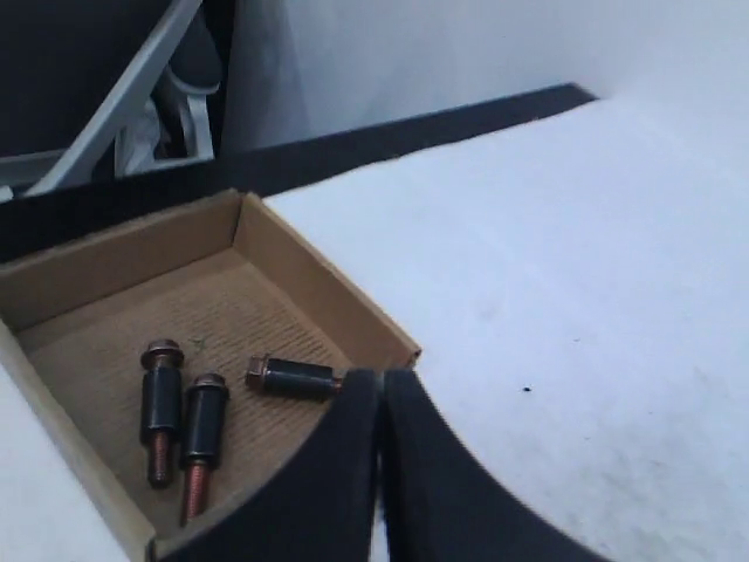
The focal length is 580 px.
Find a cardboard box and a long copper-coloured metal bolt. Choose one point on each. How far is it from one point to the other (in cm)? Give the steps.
Cardboard box: pixel (212, 274), depth ≈ 35.5 cm
Long copper-coloured metal bolt: pixel (162, 360), depth ≈ 28.4 cm
Offset in the image plane ≈ 4.0 cm
Depth offset = 35.5 - 28.4 = 7.1 cm
Distance = √(offset in the image plane² + depth offset²) = √(4.0² + 7.1²) = 8.1 cm
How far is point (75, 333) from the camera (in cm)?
30.2
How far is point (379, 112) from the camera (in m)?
1.055
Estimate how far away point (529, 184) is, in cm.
53.8
